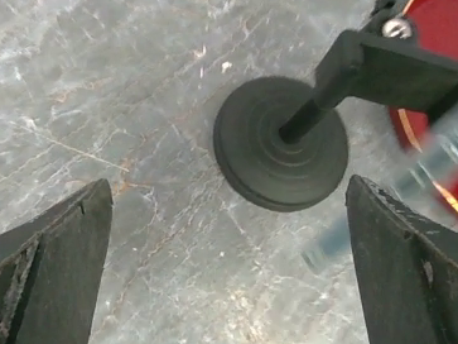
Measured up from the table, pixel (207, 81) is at 0.0 centimetres.
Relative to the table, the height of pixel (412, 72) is 18.5 centimetres.
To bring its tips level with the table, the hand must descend 21.9 centimetres.
